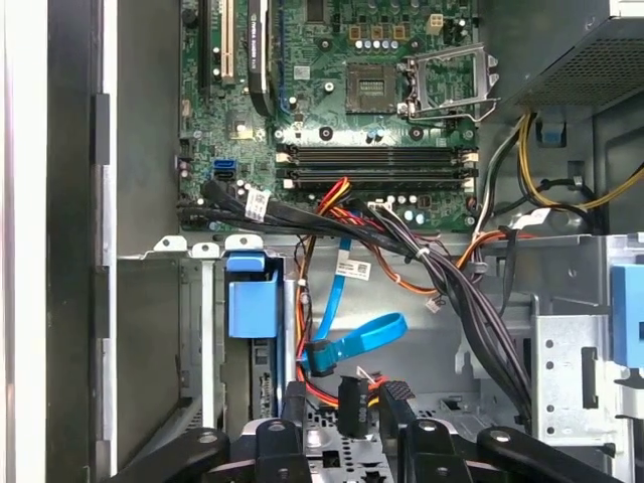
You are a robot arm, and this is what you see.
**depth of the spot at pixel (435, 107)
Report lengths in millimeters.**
316 mm

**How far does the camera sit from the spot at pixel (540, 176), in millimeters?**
341 mm

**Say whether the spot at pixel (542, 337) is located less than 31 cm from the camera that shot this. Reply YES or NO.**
YES

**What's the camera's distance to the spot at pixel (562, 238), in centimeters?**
20.8 cm

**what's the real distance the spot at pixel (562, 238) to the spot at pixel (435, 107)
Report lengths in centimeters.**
15.6 cm

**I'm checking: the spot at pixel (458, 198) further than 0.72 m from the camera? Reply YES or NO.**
NO

